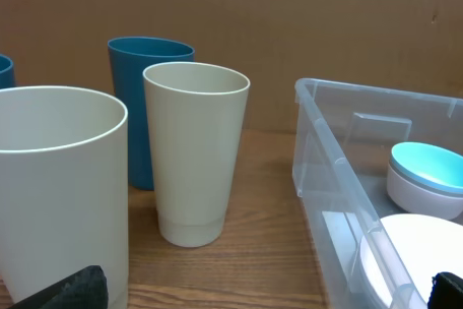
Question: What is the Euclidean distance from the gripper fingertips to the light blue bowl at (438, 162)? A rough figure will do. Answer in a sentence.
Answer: The distance from the fingertips to the light blue bowl at (438, 162) is 44 cm.

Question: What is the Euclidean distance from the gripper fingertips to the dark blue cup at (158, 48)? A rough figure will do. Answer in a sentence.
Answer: The distance from the fingertips to the dark blue cup at (158, 48) is 36 cm.

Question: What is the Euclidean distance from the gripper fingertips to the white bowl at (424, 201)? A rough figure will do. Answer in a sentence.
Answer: The distance from the fingertips to the white bowl at (424, 201) is 36 cm.

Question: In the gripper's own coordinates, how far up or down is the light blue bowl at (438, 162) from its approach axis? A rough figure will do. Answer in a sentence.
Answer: For the arm to point straight at the light blue bowl at (438, 162), its up/down shift in the gripper's own frame is 13 cm down.

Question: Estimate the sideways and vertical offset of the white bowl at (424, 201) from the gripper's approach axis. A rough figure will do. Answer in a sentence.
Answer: Aligning the claw with the white bowl at (424, 201) in the gripper's own frame takes 19 cm right and 14 cm down.

